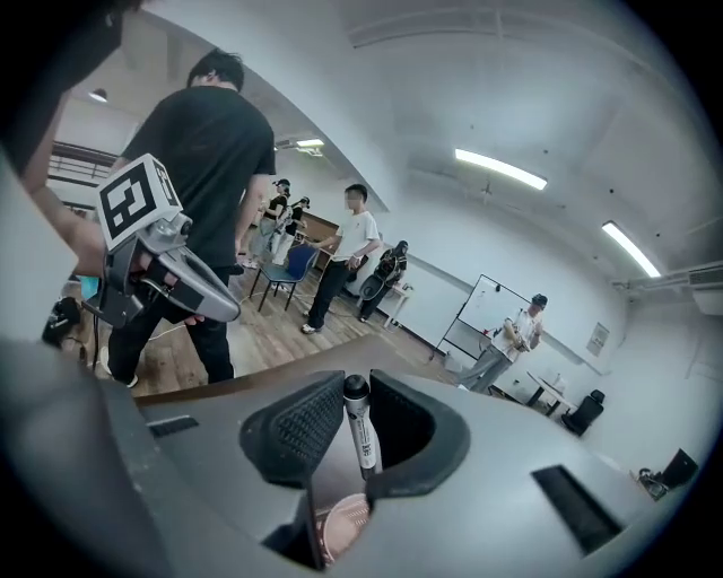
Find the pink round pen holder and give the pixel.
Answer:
(342, 526)

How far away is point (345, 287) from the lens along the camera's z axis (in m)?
3.963

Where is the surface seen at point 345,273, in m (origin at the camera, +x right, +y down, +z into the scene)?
(-0.154, -0.133, 1.813)

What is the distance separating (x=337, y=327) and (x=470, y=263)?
262.9cm

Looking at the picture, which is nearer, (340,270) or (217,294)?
(217,294)

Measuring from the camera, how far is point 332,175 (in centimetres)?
446.1

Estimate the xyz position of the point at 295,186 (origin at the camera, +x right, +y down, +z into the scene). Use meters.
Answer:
(-2.147, -3.338, 5.061)

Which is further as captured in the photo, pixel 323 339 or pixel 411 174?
pixel 411 174

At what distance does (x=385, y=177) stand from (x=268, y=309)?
2.913 m

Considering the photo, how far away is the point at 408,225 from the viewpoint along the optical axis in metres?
3.448

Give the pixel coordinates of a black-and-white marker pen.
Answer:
(358, 436)

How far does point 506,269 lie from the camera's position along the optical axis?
2498 millimetres

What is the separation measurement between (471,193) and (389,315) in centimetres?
301.6

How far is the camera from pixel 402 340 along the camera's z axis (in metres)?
2.911

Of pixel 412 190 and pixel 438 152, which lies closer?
pixel 438 152

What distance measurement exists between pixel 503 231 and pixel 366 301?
290.0 centimetres

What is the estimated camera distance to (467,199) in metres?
2.884

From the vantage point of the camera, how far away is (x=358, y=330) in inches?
99.73

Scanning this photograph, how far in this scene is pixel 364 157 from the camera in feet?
7.328
